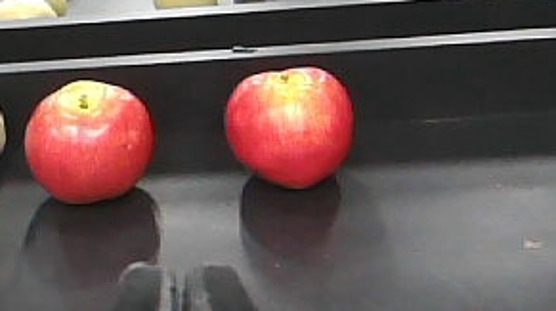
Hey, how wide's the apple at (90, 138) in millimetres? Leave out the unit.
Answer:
98
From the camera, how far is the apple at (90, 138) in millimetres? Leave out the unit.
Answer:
700
